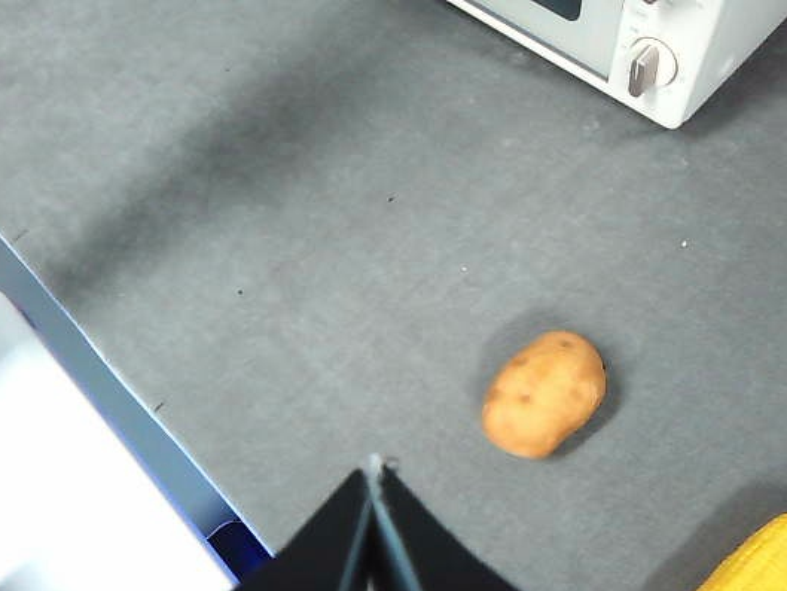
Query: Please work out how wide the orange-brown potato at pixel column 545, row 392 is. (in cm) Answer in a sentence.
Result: Side to side, the width of the orange-brown potato at pixel column 545, row 392 is about 6.2 cm.
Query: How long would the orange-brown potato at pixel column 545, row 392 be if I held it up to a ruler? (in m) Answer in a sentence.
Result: Physically, the orange-brown potato at pixel column 545, row 392 is about 0.091 m in length.
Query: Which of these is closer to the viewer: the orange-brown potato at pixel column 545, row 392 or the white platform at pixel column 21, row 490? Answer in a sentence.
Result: Looking at the orange-brown potato at pixel column 545, row 392 and the white platform at pixel column 21, row 490, the camera sits closer to the orange-brown potato.
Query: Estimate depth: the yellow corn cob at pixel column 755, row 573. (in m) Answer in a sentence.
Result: Measured from the camera, the yellow corn cob at pixel column 755, row 573 is 0.378 m away.
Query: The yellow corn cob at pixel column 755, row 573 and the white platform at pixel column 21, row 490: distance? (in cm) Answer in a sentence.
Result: The 3D distance between the yellow corn cob at pixel column 755, row 573 and the white platform at pixel column 21, row 490 comes to 49.5 cm.
